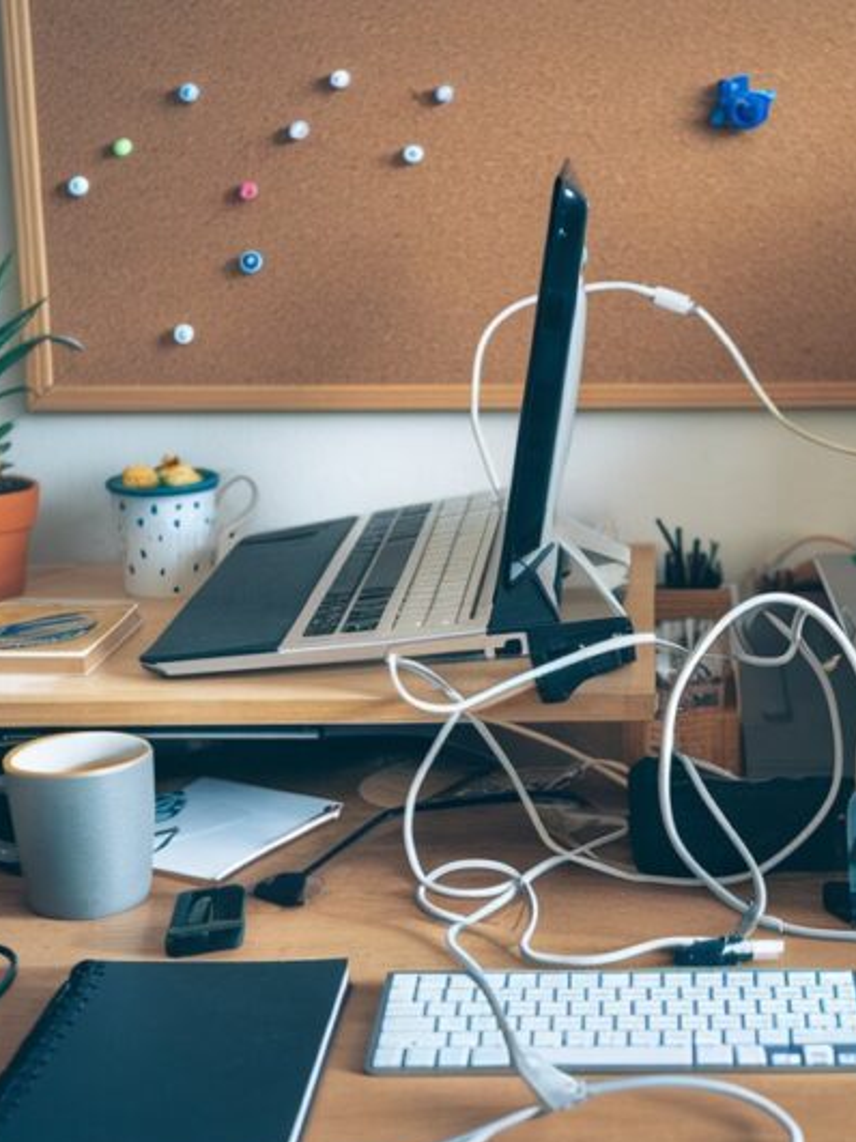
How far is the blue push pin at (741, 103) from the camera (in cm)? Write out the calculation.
Opposite edges: (709, 102), (774, 102)
Actual size: about 5.7 cm
Size in pixels = 774 - 709 = 65 px
Focal length: about 1780 px
Depth = focal length * actual size / size in pixels = 1780 * 5.7 / 65 = 156.1 cm
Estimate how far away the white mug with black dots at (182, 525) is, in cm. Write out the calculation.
Opposite edges: (108, 498), (260, 498)
Actual size: about 12.9 cm
Size in pixels = 260 - 108 = 152 px
Depth = focal length * actual size / size in pixels = 1780 * 12.9 / 152 = 151.1 cm
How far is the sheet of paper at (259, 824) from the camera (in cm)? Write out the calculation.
Opposite edges: (160, 795), (331, 823)
Actual size: about 13.3 cm
Size in pixels = sqrt((331 - 160)^2 + (823 - 795)^2) = 173 px
Depth = focal length * actual size / size in pixels = 1780 * 13.3 / 173 = 136.8 cm
